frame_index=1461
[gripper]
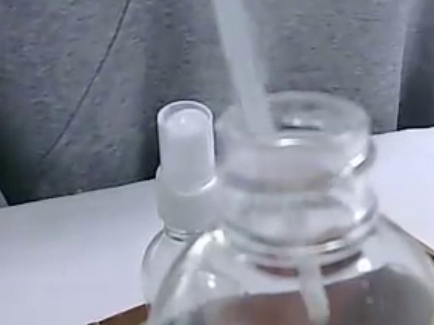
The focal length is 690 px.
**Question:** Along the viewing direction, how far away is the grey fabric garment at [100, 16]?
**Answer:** 43.7 cm

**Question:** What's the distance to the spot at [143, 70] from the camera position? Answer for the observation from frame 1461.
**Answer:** 45.6 cm

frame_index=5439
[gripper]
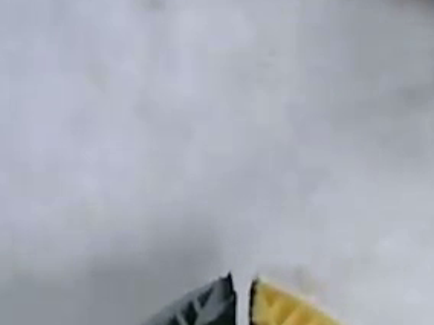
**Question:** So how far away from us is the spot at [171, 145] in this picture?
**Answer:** 16.6 cm

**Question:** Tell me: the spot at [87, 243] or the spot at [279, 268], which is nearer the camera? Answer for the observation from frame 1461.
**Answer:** The spot at [279, 268]

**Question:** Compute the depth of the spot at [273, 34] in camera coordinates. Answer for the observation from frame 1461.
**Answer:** 46.2 cm

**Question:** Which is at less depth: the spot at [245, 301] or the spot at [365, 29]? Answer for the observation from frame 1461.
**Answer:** The spot at [245, 301]

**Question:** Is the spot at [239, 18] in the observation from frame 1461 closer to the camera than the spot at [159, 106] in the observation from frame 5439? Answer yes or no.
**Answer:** No

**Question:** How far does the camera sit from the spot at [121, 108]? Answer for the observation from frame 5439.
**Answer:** 16.9 cm

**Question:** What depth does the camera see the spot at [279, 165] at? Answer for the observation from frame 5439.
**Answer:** 16.3 cm

